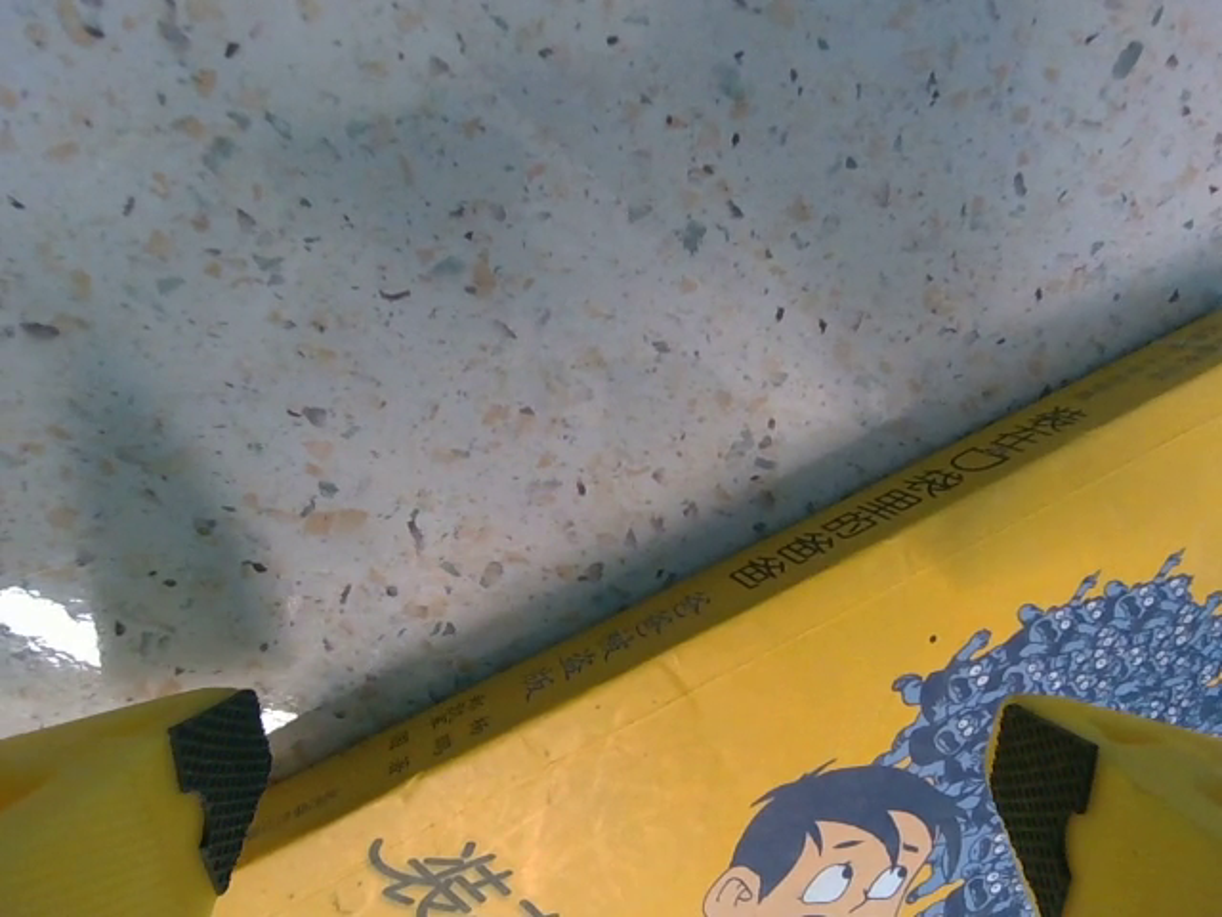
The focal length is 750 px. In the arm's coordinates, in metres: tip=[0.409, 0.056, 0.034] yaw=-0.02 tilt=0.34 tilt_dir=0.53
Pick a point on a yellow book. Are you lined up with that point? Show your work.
Yellow book: at (757, 746)
Where the gripper would land: (602, 690)
Gap right in the picture ≈ 0.024 m
Gap up in the picture ≈ -0.014 m
Picture right, in the arm's axes = (cos(yaw), sin(yaw)) = (cos(-0.02), sin(-0.02)) = (1.000, -0.020)
Picture up, in the arm's axes = (-sin(yaw), cos(yaw)) = (0.020, 1.000)
Move = gap right × picture right + gap up × picture up = 0.024 × (1.000, -0.020) + (-0.014) × (0.020, 1.000) = (0.024, -0.014) m
New position = tip + move = (0.409, 0.056) + (0.024, -0.014) = (0.433, 0.042) m
Length of the move = √(0.024² + (-0.014)²) = 0.028 m
Lined up (within 0.02 m)? 0.028 ≥ 0.02, so no
